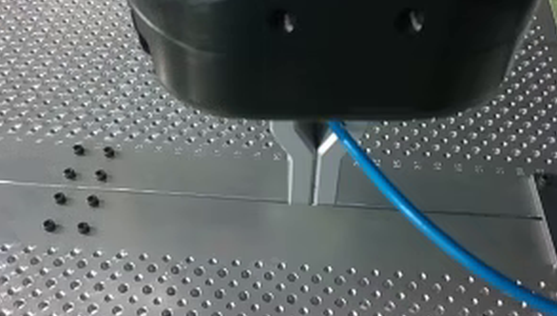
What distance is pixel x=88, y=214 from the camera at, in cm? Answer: 52.5
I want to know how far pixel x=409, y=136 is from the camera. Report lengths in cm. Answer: 60.2
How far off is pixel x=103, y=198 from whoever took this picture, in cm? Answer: 53.7
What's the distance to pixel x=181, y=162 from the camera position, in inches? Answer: 22.4
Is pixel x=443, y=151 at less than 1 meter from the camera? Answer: yes
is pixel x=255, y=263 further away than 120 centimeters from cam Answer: no
